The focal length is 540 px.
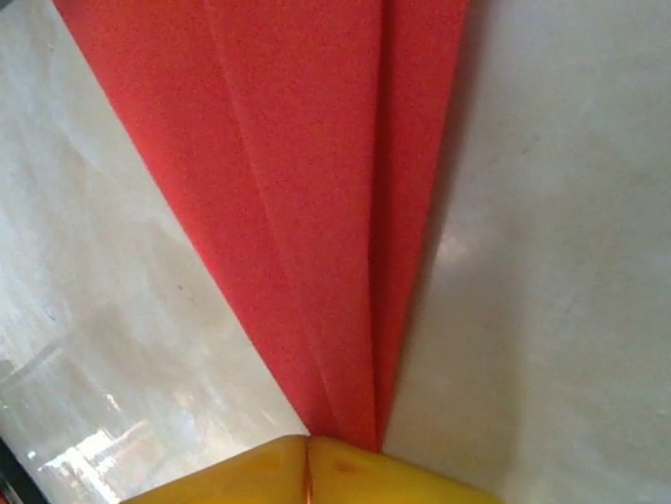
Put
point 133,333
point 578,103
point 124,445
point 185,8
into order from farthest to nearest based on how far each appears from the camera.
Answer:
1. point 124,445
2. point 133,333
3. point 185,8
4. point 578,103

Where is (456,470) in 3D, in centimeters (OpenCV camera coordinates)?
(1.6, 2.9, 7.2)

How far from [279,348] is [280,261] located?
0.054 ft

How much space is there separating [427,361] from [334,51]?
39mm

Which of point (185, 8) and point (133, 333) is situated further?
point (133, 333)

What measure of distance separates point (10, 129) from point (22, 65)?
26 millimetres

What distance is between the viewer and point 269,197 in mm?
73

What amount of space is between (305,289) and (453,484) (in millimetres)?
33

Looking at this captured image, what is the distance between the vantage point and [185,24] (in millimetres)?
71

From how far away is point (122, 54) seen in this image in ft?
0.27

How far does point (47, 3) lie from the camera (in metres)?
0.10

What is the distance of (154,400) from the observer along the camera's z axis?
0.13 metres

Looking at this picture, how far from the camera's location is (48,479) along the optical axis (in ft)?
0.91

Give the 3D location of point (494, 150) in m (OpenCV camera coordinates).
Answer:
(0.015, -0.010, 0.053)

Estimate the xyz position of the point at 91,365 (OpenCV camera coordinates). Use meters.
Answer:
(-0.073, 0.034, 0.158)

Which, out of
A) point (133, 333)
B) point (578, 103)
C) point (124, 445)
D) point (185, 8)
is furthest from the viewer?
point (124, 445)

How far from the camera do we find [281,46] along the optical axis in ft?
0.20

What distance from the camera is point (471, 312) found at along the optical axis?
6.1 centimetres

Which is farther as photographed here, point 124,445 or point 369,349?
point 124,445

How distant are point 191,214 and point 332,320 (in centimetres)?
3.1

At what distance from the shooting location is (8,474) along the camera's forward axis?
0.33 metres

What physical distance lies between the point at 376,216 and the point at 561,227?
0.069ft

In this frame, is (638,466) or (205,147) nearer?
(638,466)
